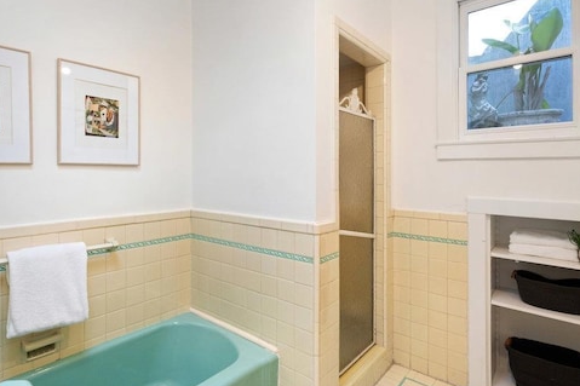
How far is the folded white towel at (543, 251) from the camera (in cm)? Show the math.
Edge pixels: (508, 247), (577, 256)
Real size: about 36.6 cm
Size in pixels = sqrt((577 - 508)^2 + (256 - 247)^2) = 70 px
Focal length: about 330 px
Depth = focal length * real size / size in pixels = 330 * 36.6 / 70 = 172.5 cm
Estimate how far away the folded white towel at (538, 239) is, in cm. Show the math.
Edge pixels: (509, 237), (575, 244)
Real size: about 35.4 cm
Size in pixels = sqrt((575 - 509)^2 + (244 - 237)^2) = 66 px
Depth = focal length * real size / size in pixels = 330 * 35.4 / 66 = 177.0 cm
